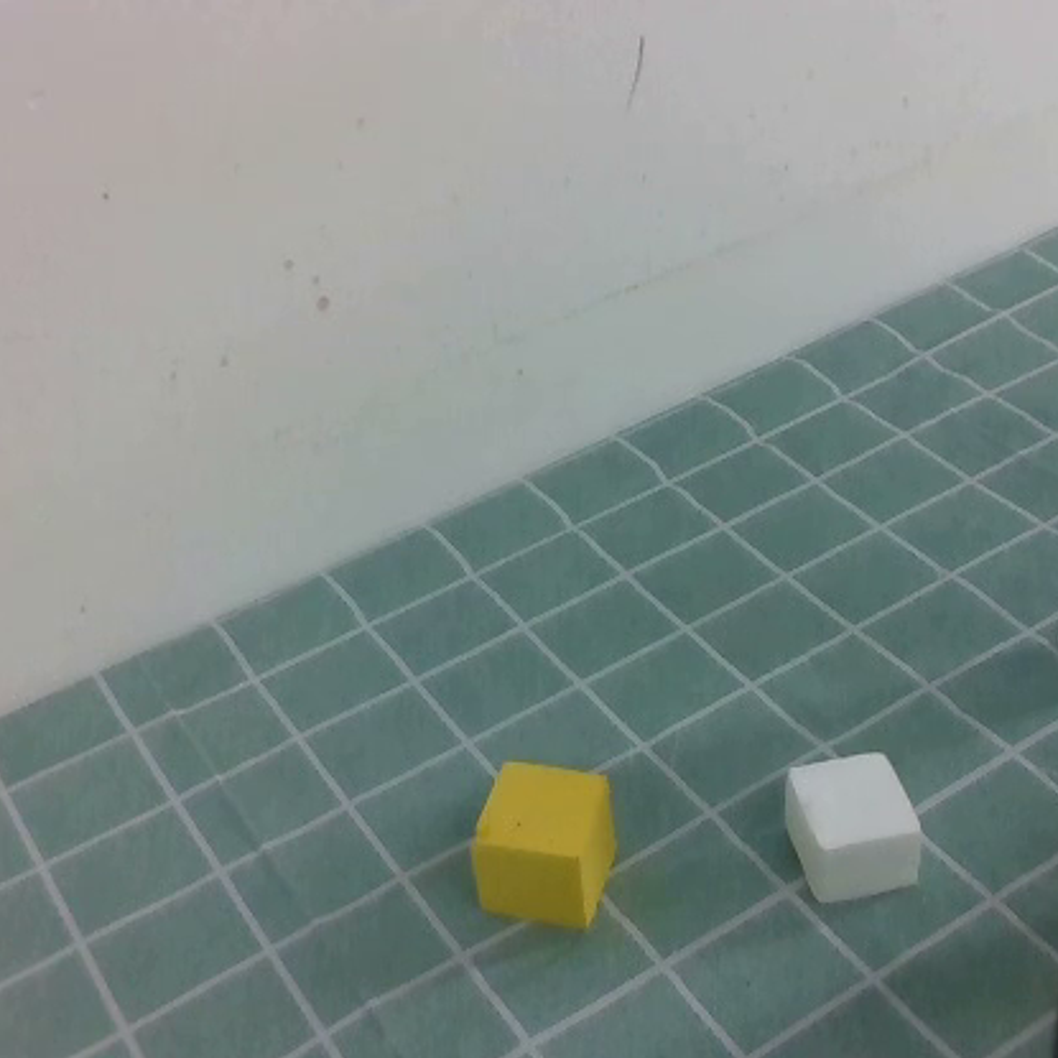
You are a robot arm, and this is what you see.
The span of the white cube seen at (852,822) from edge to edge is 4 centimetres.
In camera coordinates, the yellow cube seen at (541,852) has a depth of 48 centimetres.
